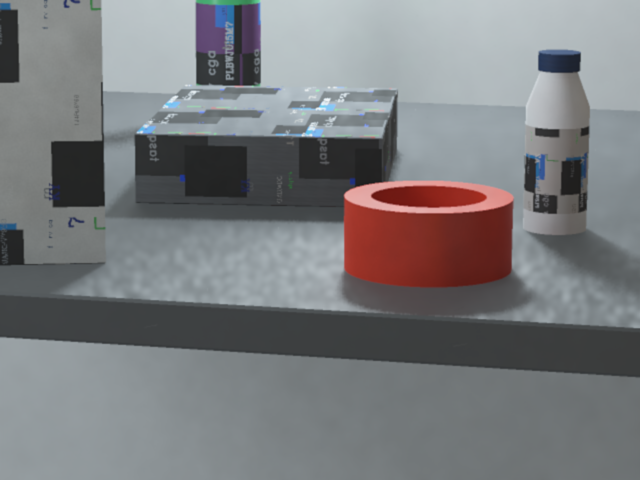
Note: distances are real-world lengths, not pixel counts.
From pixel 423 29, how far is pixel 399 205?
2.307ft

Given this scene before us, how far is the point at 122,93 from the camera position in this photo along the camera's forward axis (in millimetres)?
2156

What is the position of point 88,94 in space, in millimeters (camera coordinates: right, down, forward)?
(-150, -95, 1368)

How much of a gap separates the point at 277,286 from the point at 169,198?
27.9cm

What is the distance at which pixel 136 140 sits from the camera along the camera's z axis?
1584mm

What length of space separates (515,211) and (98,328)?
395mm

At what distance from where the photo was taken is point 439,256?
1.327m

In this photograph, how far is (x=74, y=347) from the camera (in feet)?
7.343

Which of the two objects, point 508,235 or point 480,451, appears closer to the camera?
point 508,235

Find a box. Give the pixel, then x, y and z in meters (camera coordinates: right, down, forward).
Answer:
(266,145), at (-0.040, -0.071, 1.576)

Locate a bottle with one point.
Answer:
(556, 147)

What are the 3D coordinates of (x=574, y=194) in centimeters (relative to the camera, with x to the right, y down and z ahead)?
(18.0, -3.2, 148.6)

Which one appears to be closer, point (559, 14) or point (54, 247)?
point (54, 247)

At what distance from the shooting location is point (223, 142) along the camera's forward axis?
5.179ft

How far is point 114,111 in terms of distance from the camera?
203.8 centimetres

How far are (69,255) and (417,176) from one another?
1.334 ft

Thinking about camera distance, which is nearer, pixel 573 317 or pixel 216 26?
pixel 573 317

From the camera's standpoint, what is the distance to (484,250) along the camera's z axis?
52.68 inches

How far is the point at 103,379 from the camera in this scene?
223.8 centimetres
